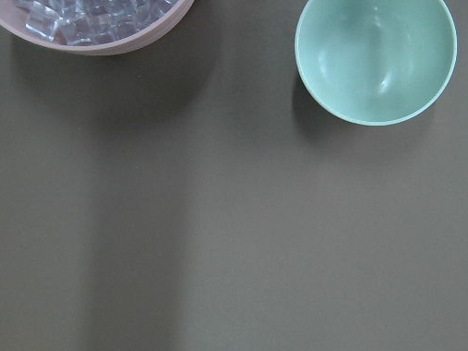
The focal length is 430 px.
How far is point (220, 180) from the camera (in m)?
0.413
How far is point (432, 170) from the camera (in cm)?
41.4
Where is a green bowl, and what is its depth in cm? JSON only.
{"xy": [375, 43], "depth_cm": 40.7}
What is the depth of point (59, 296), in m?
0.410
